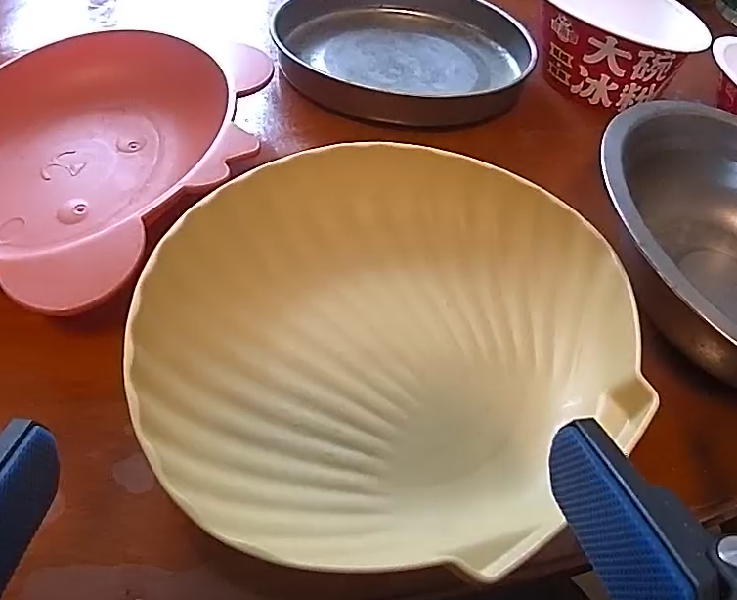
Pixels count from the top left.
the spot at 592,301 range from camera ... 7 inches.
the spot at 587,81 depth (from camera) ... 11 inches.
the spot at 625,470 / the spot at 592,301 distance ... 4 inches.
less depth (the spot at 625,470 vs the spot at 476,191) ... The spot at 625,470.
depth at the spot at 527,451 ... 6 inches.
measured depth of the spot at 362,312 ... 7 inches.
